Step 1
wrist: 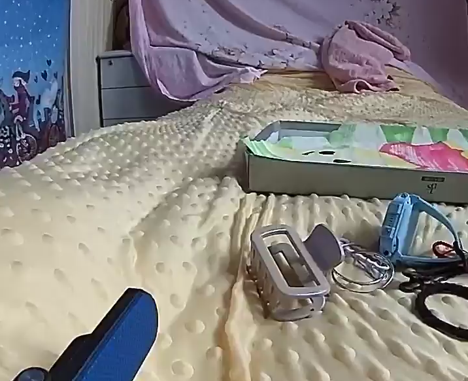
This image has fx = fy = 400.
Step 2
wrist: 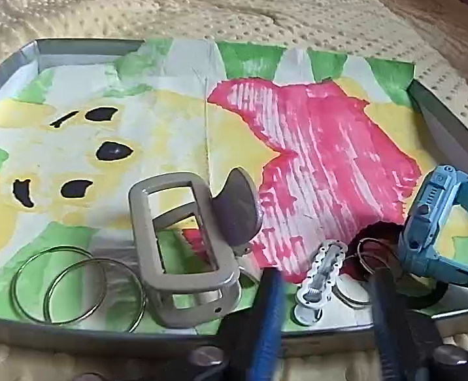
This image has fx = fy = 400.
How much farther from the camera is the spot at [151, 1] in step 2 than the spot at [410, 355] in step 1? 333 mm.
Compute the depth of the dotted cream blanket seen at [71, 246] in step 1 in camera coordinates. 192 mm.
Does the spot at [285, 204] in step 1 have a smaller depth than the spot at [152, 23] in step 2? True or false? True.
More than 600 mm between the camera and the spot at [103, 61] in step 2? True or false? False.
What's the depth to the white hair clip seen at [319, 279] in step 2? 182 mm.
